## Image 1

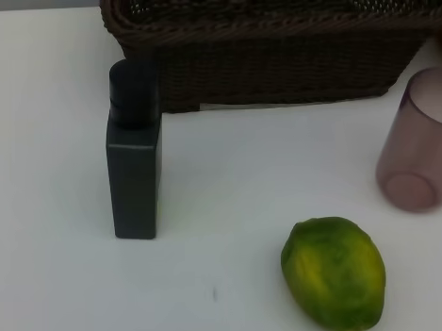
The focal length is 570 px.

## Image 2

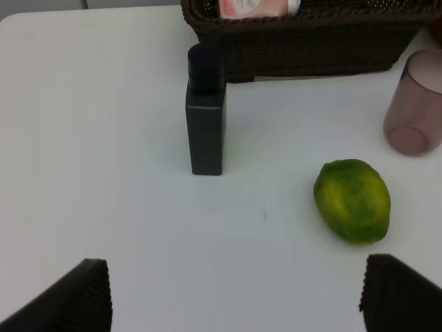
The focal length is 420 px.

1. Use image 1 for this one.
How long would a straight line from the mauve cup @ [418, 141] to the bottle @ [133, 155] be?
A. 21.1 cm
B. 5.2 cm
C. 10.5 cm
A
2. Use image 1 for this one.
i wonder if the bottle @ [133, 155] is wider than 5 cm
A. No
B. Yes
A
